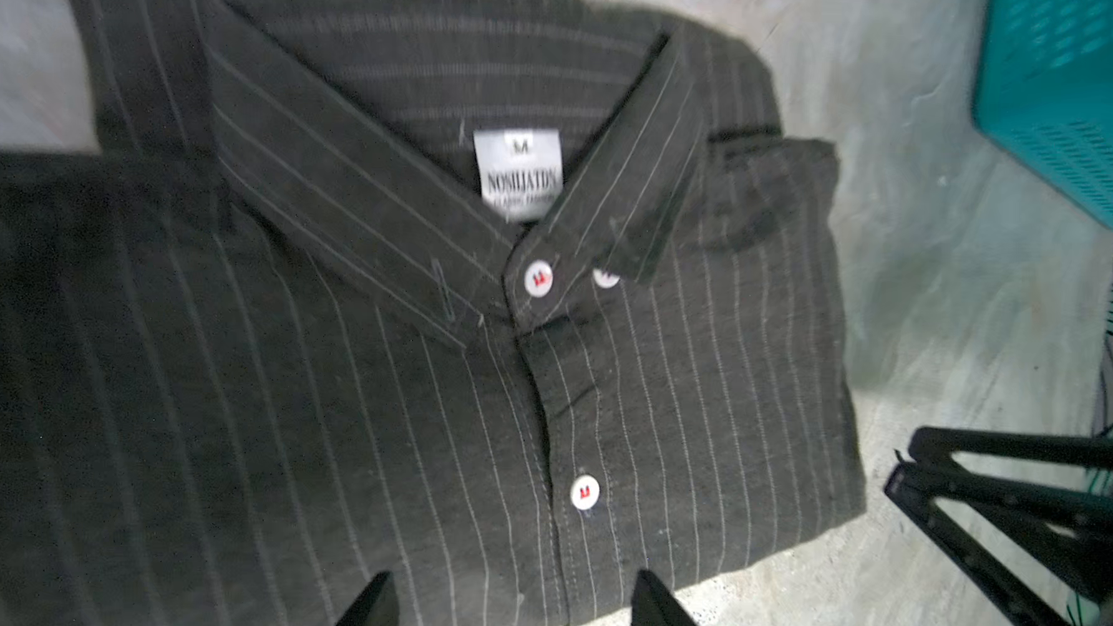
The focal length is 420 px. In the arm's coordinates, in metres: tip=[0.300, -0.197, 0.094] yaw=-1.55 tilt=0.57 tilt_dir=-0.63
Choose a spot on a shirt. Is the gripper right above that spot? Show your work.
Shirt: pixel (262, 390)
Spot straight below the gripper: (447, 494)
Error right in the image ≈ -0.059 m
Error up in the image ≈ 0.037 m
Image right, in the arm's axes = (cos(yaw), sin(yaw)) = (cos(-1.55), sin(-1.55)) = (0.021, -1.000)
Image up, in the arm's axes = (-sin(yaw), cos(yaw)) = (1.000, 0.021)
Move = error right × image right + error up × image up = -0.059 × (0.021, -1.000) + 0.037 × (1.000, 0.021) = (0.036, 0.060) m
Target = tip + move = (0.300, -0.197) + (0.036, 0.060) = (0.336, -0.137) m
Length of the move = √(0.036² + 0.060²) = 0.070 m
Lined up (within 0.02 m)? 0.070 ≥ 0.02, so no
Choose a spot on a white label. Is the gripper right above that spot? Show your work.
White label: pixel (520, 161)
Spot straight below the gripper: (447, 494)
Error right in the image ≈ 0.025 m
Error up in the image ≈ 0.112 m
Image right, in the arm's axes = (cos(yaw), sin(yaw)) = (cos(-1.55), sin(-1.55)) = (0.021, -1.000)
Image up, in the arm's axes = (-sin(yaw), cos(yaw)) = (1.000, 0.021)
Move = error right × image right + error up × image up = 0.025 × (0.021, -1.000) + 0.112 × (1.000, 0.021) = (0.113, -0.023) m
Target = tip + move = (0.300, -0.197) + (0.113, -0.023) = (0.413, -0.220) m
Length of the move = √(0.113² + (-0.023)²) = 0.115 m
Lined up (within 0.02 m)? 0.115 ≥ 0.02, so no
